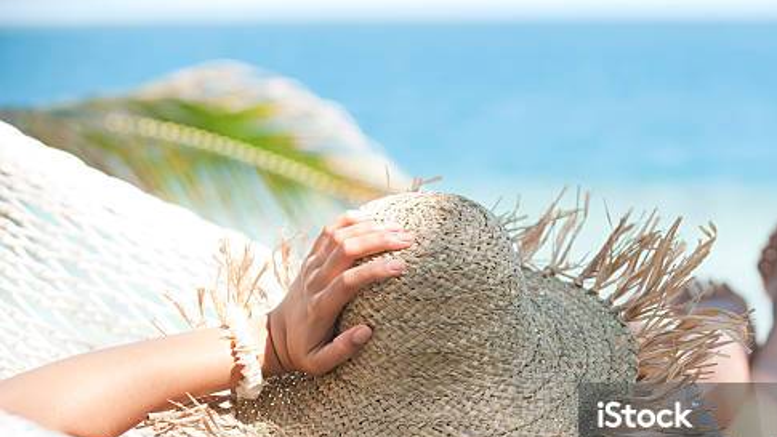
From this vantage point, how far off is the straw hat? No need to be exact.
141 centimetres
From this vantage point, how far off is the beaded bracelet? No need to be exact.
146 centimetres
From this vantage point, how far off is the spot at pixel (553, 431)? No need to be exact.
142 centimetres
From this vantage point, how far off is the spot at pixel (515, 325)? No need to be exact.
143 centimetres
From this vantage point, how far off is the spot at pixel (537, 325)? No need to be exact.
146 centimetres
